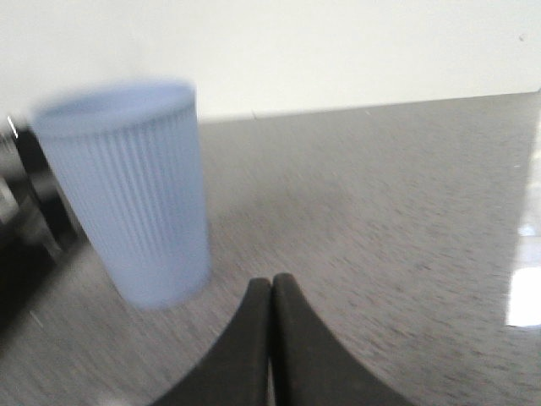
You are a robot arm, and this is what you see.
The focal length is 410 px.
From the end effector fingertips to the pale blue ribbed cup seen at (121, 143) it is eleven centimetres.
